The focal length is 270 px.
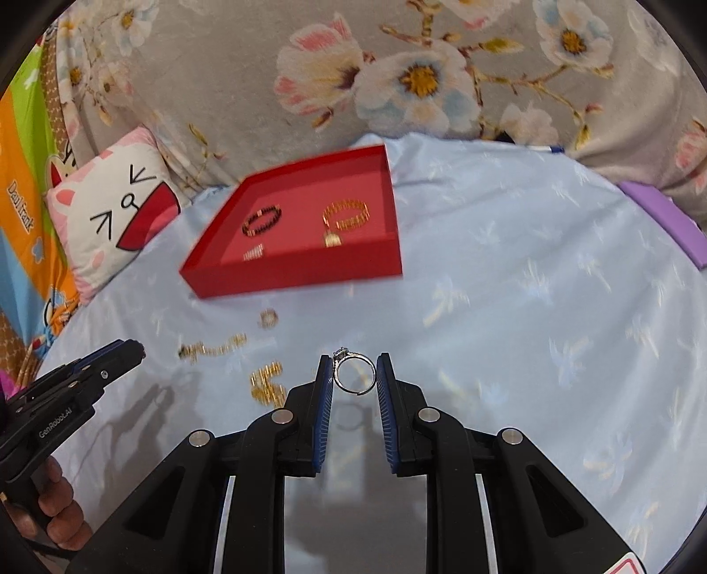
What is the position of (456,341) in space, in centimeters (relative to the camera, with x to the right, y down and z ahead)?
(7.4, 3.3, 19.0)

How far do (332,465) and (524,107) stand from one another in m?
0.584

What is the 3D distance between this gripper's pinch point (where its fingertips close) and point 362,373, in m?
0.064

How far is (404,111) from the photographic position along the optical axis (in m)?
0.411

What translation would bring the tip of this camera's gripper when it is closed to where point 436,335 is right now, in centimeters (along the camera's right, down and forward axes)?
(6.0, -0.7, 7.0)

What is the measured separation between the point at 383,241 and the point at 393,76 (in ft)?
1.177

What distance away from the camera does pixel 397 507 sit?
0.119m

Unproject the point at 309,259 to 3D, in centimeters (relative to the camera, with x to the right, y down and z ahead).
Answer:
(-4.1, -3.3, 24.0)

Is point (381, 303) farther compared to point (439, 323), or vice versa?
point (381, 303)

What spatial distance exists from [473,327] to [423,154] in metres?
0.320

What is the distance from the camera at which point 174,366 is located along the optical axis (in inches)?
8.90

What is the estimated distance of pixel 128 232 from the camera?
0.434 meters

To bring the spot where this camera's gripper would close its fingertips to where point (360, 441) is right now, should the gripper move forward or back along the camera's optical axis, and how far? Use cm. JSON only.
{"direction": "forward", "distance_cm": 2.5}

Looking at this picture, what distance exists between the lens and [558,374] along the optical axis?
0.148 metres

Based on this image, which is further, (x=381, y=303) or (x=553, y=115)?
(x=553, y=115)

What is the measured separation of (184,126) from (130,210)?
226mm

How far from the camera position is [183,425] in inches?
6.97

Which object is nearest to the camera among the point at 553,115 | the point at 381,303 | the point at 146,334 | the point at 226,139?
the point at 381,303

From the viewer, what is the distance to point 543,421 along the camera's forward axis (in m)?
0.131

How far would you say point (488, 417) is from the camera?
14.5cm

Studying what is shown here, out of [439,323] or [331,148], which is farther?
[331,148]

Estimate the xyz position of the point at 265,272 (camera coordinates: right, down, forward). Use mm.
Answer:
(-88, -24, 255)

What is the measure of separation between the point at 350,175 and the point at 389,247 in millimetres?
245

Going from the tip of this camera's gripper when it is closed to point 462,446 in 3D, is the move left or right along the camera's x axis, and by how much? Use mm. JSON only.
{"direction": "right", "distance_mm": 27}

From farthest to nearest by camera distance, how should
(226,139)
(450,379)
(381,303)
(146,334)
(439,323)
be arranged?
(226,139) → (146,334) → (381,303) → (439,323) → (450,379)

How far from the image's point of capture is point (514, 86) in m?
0.310

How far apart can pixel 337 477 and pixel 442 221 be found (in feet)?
0.903
